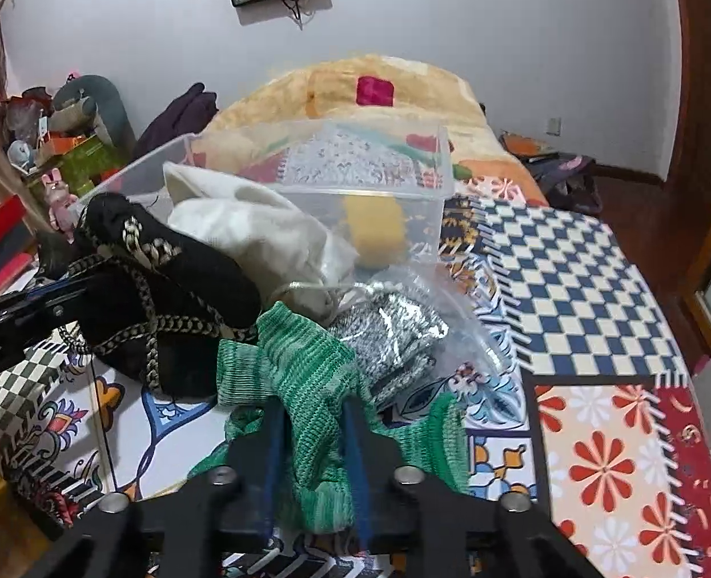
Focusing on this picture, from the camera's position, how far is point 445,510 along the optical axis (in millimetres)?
61

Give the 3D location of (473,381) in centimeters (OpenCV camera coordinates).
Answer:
(5.7, 4.3, 15.8)

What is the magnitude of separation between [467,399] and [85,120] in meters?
2.04

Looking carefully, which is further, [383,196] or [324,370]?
[383,196]

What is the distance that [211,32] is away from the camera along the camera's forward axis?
4.028ft

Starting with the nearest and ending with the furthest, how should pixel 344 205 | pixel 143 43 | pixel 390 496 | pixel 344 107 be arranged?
1. pixel 390 496
2. pixel 344 205
3. pixel 344 107
4. pixel 143 43

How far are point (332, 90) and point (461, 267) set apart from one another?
685mm

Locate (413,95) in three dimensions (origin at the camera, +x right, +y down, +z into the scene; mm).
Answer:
(148, -456, 736)

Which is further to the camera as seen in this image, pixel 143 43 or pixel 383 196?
pixel 143 43

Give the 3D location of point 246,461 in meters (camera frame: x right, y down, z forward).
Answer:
(-0.026, 0.043, 0.077)

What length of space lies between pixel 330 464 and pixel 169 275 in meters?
0.09

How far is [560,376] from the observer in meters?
0.16

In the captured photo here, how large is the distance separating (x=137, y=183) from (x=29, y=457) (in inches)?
9.15

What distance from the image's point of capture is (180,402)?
153 millimetres

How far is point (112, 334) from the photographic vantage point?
139 mm

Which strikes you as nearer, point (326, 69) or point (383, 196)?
point (383, 196)

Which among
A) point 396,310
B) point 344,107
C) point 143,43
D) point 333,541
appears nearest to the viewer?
point 333,541

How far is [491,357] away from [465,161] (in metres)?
0.46

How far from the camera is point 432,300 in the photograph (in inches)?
5.77

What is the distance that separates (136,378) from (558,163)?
1.53 m

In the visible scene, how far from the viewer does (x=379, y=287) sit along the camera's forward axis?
0.14 meters

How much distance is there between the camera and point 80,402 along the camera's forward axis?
0.15 metres

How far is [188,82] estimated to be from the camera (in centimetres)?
139.6
